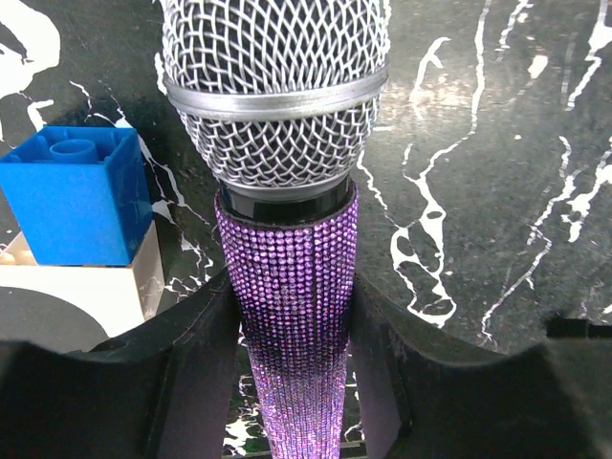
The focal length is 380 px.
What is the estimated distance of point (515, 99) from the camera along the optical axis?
137 mm

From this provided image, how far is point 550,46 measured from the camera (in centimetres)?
12.7

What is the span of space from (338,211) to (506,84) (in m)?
0.089

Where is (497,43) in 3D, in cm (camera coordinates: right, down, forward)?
(6.7, -6.4, 12.5)

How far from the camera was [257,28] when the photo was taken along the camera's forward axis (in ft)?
0.212

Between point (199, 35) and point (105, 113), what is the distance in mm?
81

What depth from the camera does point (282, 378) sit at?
0.122m

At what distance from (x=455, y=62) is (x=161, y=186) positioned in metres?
0.118

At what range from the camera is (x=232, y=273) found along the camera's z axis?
109 mm

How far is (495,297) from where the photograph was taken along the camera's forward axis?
0.198m

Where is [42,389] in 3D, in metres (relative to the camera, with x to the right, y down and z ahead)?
(-0.022, 0.013, 0.032)

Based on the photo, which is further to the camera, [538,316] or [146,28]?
[538,316]

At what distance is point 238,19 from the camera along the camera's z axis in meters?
0.064

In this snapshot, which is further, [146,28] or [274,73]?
[146,28]

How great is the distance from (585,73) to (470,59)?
4.4cm

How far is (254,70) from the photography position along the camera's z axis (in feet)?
0.222

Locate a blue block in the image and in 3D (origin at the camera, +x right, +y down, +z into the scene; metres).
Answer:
(72,196), at (-0.069, -0.011, 0.112)

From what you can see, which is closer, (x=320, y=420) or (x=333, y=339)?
(x=333, y=339)
